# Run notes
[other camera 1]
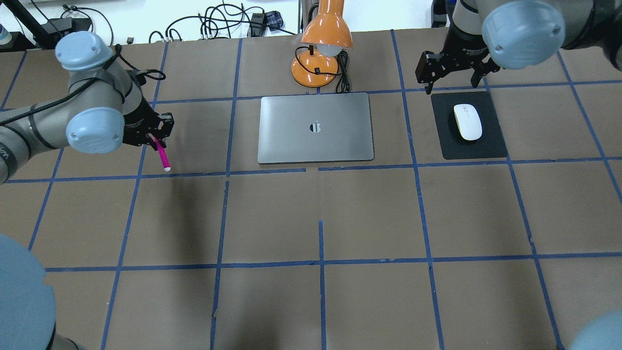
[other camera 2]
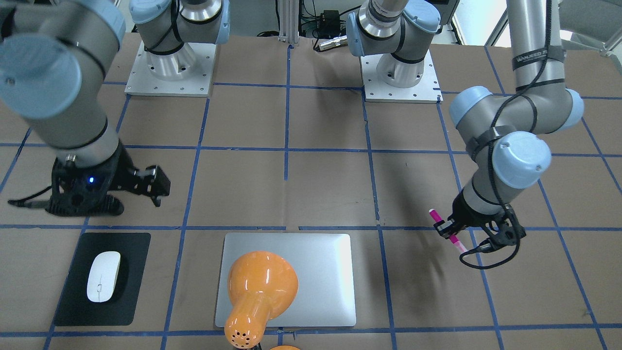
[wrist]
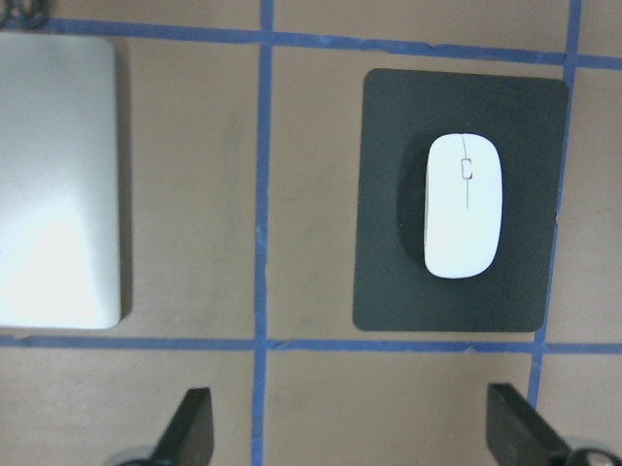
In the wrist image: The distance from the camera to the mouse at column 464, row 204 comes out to 33.6 centimetres.
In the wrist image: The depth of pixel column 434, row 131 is 35.1 centimetres.
